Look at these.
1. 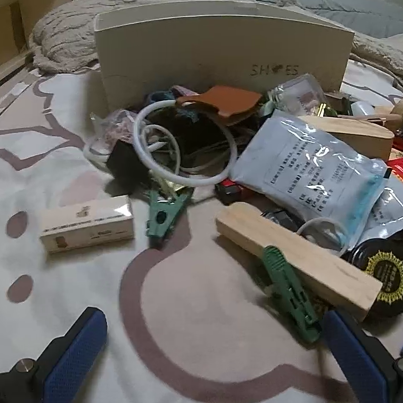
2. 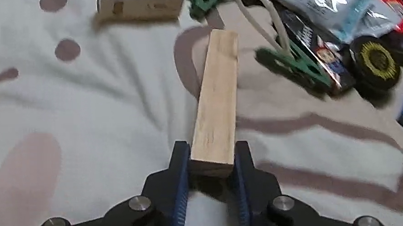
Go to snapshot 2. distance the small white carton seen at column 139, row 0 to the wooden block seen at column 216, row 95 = 3 inches
